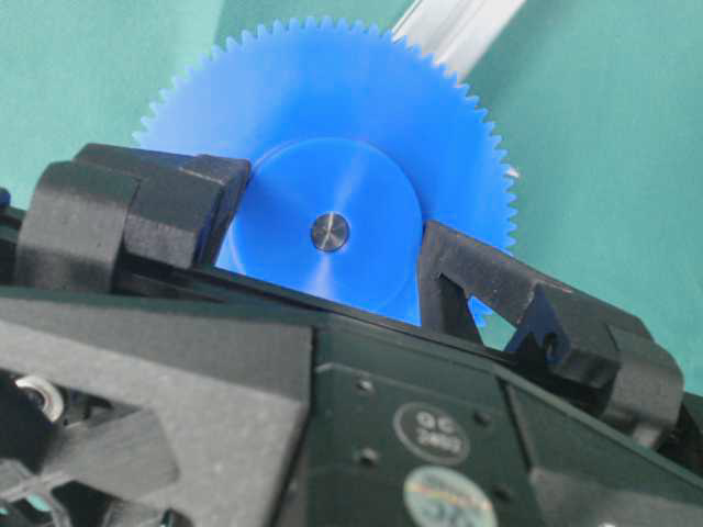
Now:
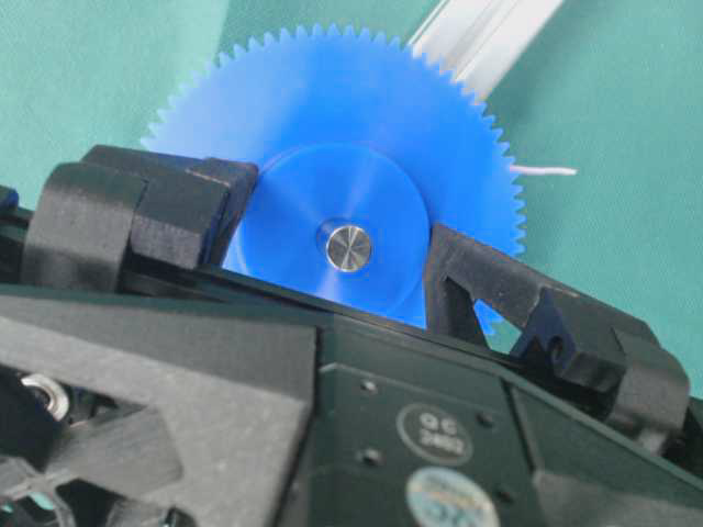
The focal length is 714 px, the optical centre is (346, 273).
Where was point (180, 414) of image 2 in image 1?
moved
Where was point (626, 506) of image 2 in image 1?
moved
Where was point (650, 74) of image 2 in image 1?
[598, 92]
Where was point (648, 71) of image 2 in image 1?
[596, 90]
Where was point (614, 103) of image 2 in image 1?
[566, 118]
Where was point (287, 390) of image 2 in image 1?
moved
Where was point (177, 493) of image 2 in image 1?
moved
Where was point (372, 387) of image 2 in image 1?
moved
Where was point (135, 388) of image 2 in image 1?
moved
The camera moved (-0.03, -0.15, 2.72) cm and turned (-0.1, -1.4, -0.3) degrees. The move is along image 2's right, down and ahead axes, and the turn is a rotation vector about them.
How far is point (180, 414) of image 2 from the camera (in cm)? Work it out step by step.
In image 1: it moved, so can't triangulate
Estimated depth ~ 9.0 cm
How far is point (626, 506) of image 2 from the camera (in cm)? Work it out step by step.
In image 1: it moved, so can't triangulate
Estimated depth ~ 9.2 cm
